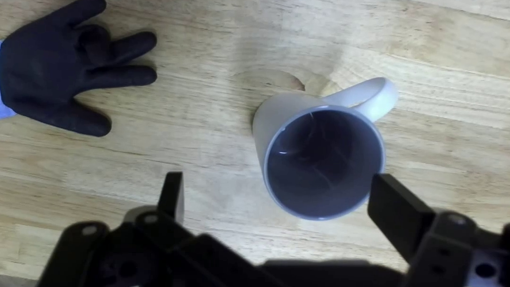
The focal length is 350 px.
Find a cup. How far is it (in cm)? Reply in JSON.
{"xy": [319, 143], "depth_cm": 33.3}
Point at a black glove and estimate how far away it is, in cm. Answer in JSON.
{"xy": [61, 60], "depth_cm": 32.4}
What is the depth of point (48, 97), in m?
0.337
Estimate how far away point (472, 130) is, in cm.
36.4
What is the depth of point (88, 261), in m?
0.095
